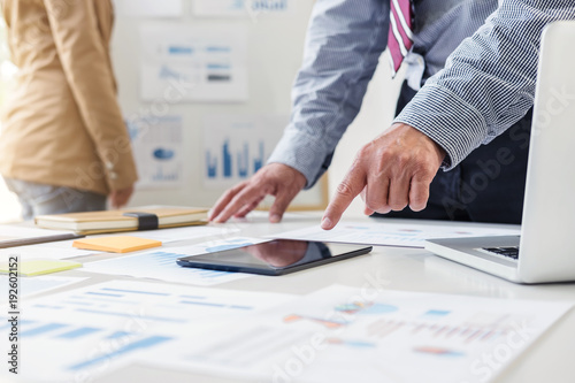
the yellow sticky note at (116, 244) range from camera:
1.17 metres
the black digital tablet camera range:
1.04 metres
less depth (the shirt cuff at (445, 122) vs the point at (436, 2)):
the shirt cuff at (445, 122)
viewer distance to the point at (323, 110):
1.62 metres
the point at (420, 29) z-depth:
1.48 metres
